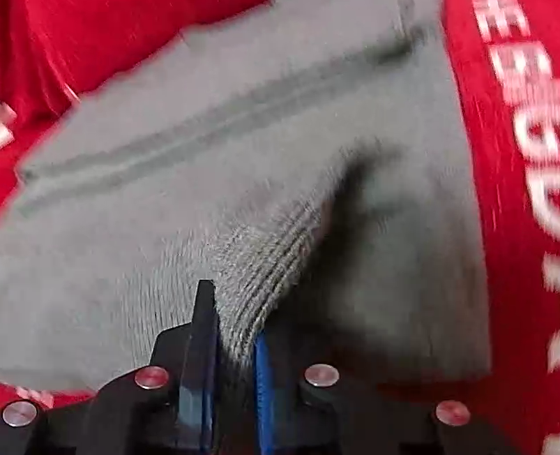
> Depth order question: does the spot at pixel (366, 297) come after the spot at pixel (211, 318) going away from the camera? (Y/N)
Y
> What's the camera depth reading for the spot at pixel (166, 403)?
About 77mm
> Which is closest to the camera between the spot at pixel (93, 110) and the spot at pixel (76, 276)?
The spot at pixel (76, 276)
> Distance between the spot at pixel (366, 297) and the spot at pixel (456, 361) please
About 39mm
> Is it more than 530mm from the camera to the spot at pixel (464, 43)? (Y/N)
N
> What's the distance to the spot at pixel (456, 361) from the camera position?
About 128mm
